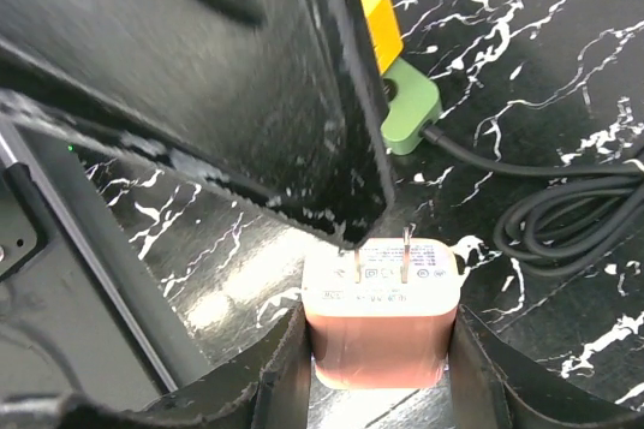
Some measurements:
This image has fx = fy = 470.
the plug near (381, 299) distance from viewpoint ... 4.8 inches.
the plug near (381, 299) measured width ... 1.5 inches.
